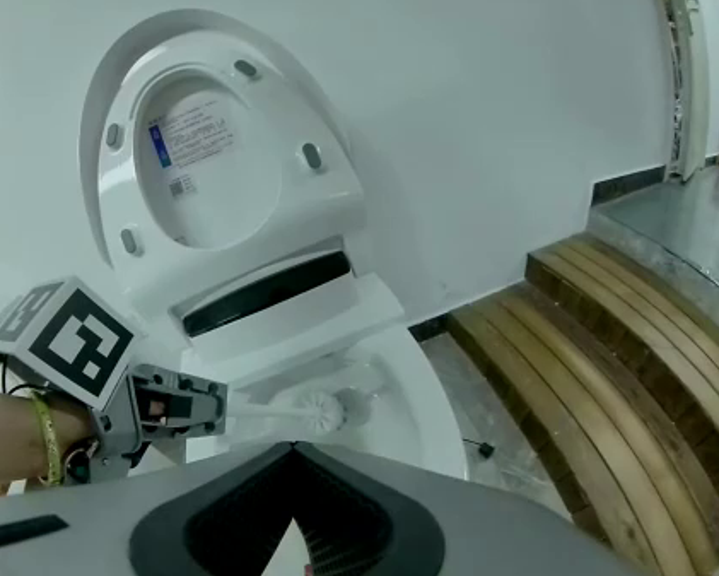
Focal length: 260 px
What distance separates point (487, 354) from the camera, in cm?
It's 73.1 centimetres away.
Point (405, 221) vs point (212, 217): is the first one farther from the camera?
yes
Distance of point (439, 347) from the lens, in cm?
89.2 centimetres, roughly.
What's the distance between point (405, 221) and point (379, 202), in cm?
I get 9.0 centimetres.
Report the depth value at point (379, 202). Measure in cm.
63.5 centimetres, roughly.
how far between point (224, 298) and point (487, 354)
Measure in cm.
Best guess: 71.3 centimetres.
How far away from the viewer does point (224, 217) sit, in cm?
I'd say 39.5 centimetres.
